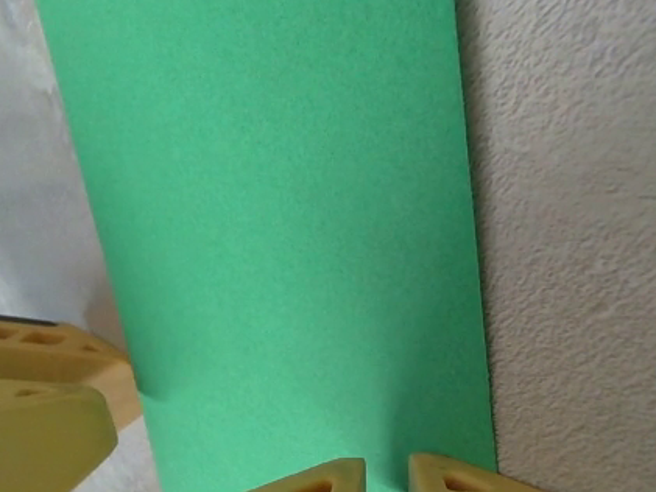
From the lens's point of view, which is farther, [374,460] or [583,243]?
[374,460]

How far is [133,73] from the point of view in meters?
0.110

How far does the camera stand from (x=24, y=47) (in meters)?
0.145

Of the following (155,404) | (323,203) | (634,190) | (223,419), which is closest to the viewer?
(634,190)

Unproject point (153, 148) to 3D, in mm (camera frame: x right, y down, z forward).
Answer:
(-31, -17, 114)

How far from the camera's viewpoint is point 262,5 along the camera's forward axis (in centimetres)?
8.0

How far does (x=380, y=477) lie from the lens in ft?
0.318

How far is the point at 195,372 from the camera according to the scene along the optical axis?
0.135 meters

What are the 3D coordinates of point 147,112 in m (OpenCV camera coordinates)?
(-0.031, -0.023, 0.111)

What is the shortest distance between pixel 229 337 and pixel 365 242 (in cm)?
4.7

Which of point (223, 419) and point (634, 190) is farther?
point (223, 419)

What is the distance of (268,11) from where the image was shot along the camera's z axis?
0.080 m

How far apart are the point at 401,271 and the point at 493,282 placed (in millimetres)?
13

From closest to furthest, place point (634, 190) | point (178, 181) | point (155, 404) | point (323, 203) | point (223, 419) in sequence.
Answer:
point (634, 190) < point (323, 203) < point (178, 181) < point (223, 419) < point (155, 404)

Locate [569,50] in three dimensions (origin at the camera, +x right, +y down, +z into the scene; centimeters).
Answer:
(2.2, -1.8, 5.3)

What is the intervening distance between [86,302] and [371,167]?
127mm

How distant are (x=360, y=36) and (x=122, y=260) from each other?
0.093 metres

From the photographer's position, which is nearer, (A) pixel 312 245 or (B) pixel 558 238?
(B) pixel 558 238

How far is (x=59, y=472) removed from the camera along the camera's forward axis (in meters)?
0.131

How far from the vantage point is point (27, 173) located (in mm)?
174

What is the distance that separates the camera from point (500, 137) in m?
0.062

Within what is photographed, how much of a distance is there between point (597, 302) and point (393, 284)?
0.028 meters
